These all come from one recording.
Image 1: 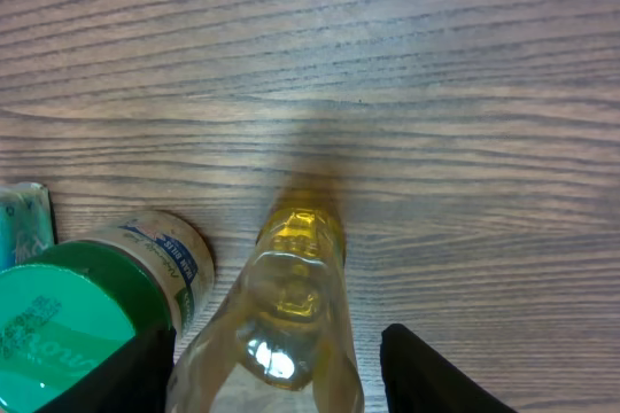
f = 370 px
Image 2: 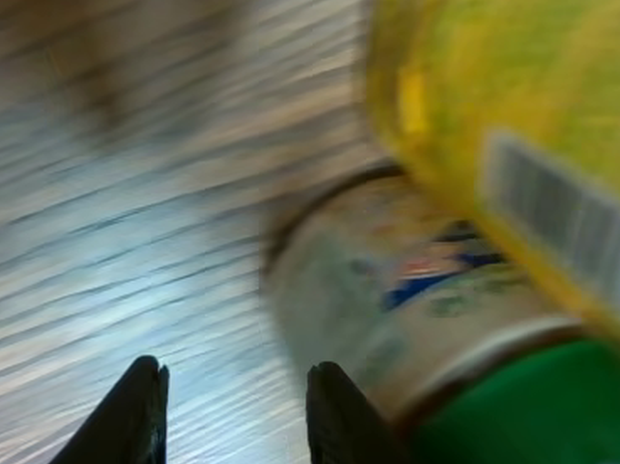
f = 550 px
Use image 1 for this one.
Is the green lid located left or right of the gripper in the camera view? left
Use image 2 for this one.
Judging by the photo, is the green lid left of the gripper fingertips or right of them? right
